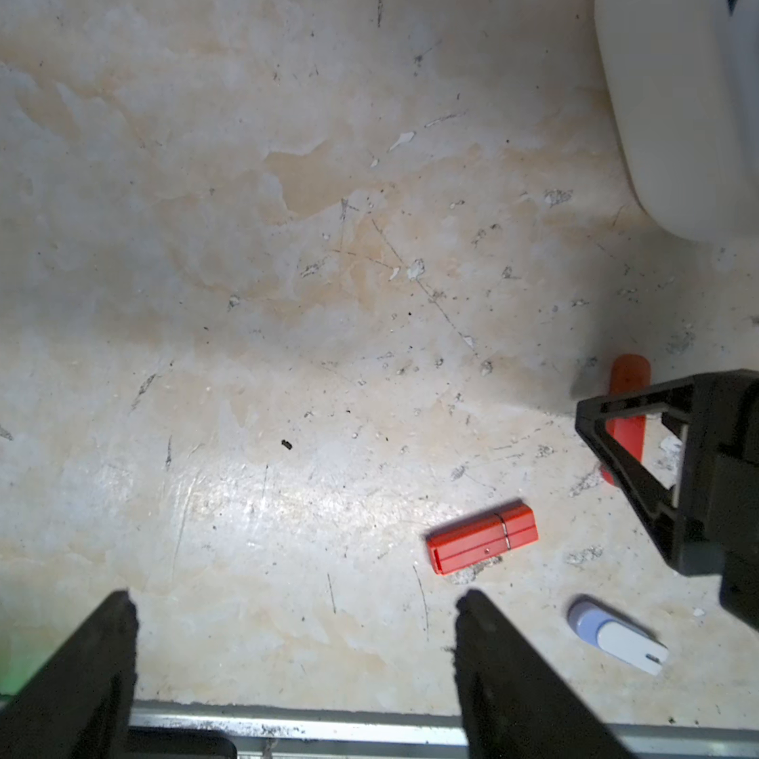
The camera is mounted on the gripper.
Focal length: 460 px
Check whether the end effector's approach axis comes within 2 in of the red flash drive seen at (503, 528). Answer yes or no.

no

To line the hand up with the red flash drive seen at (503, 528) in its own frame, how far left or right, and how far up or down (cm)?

Move the gripper 9.5 cm right and 8.9 cm down.

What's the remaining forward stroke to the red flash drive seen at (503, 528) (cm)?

10.4 cm in the pointing direction.

